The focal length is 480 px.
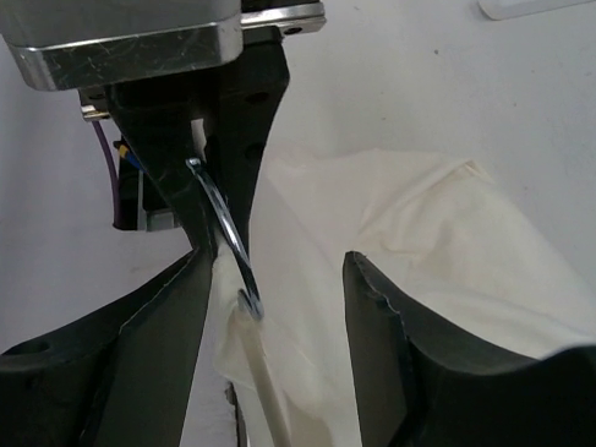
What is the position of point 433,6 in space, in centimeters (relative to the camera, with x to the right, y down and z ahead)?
(16.0, -25.6, 55.4)

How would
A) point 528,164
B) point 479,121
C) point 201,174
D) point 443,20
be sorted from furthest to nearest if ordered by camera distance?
point 443,20
point 479,121
point 528,164
point 201,174

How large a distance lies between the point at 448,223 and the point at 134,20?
0.391 m

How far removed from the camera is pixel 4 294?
0.504m

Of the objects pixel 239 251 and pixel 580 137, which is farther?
pixel 580 137

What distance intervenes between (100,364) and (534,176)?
0.458 meters

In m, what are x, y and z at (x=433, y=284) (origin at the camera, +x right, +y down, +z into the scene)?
(0.113, 0.051, 0.402)

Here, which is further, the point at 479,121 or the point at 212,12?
the point at 479,121

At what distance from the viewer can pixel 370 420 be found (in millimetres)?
102

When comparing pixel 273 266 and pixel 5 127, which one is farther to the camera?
pixel 5 127

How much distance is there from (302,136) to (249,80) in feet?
1.232

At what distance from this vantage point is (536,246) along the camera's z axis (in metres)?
0.415

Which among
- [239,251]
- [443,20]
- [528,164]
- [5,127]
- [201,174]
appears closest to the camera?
[201,174]

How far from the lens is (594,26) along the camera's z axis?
0.501 meters

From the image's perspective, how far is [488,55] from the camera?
1.678 feet

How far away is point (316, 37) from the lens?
56.9cm

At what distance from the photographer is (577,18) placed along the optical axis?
51.0 cm

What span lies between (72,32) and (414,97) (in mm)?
469

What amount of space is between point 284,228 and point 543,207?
23.8 cm

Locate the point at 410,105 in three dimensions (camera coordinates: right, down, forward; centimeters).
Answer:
(11.9, -12.5, 50.4)

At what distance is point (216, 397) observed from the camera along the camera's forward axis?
1.368ft

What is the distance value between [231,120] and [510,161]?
375 mm

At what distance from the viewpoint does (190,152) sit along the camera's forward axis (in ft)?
0.546
